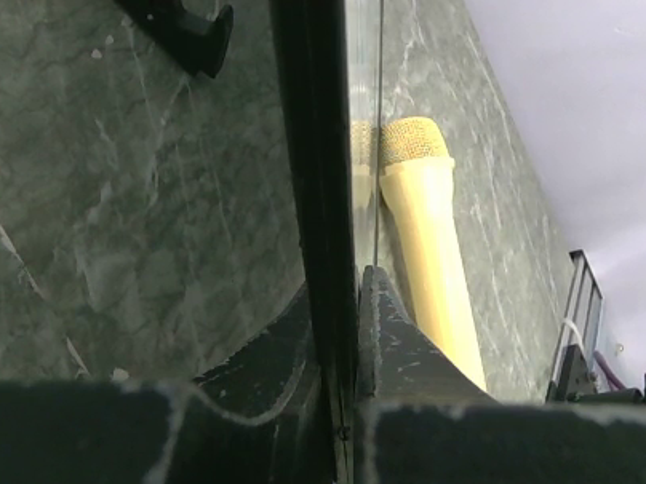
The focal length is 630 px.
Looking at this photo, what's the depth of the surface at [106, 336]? 9 inches from the camera.
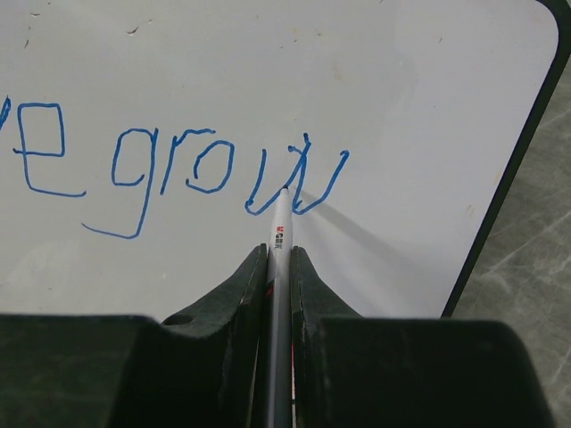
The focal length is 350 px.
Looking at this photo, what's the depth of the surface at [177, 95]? 7 inches from the camera.
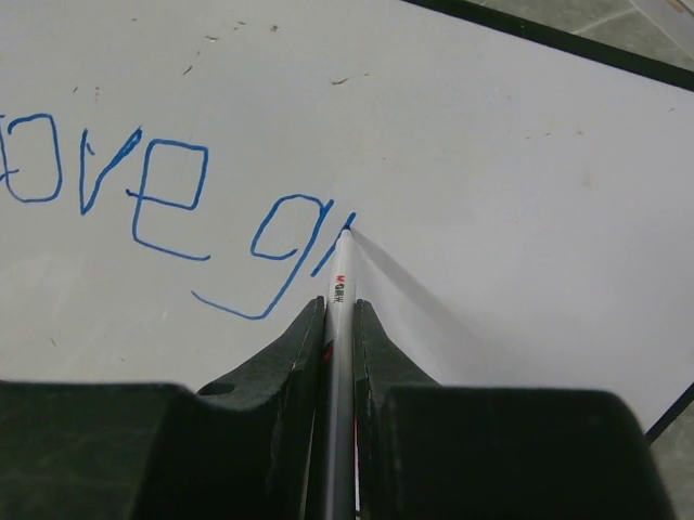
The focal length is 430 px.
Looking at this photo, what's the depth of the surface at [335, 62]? 6 inches from the camera.
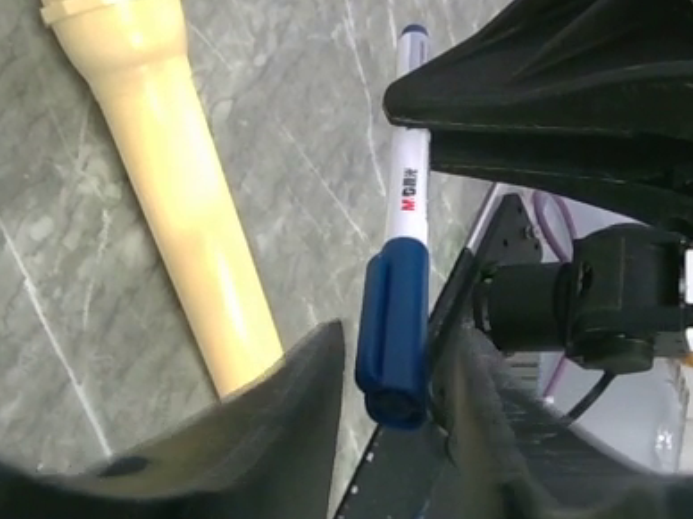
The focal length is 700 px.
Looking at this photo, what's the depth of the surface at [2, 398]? 10 inches from the camera.
